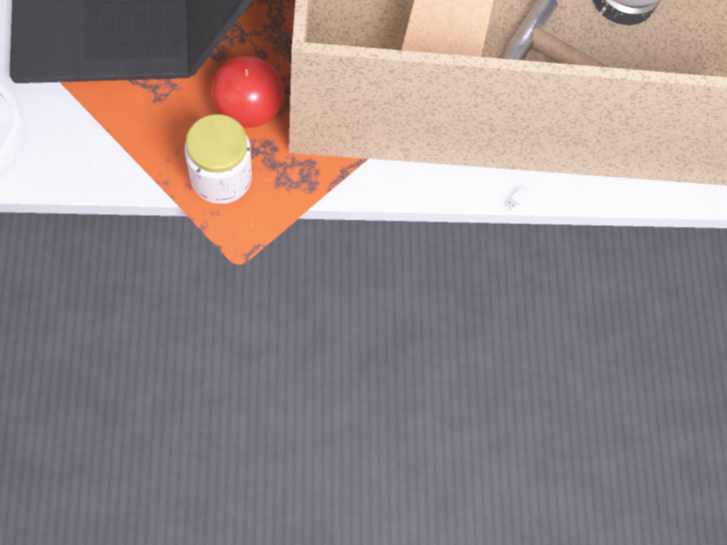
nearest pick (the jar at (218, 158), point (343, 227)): the jar at (218, 158)
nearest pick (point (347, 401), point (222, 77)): point (222, 77)
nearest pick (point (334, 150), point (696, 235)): point (334, 150)
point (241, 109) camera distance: 110.1 cm
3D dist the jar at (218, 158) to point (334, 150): 15.9 cm
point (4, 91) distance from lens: 111.1 cm
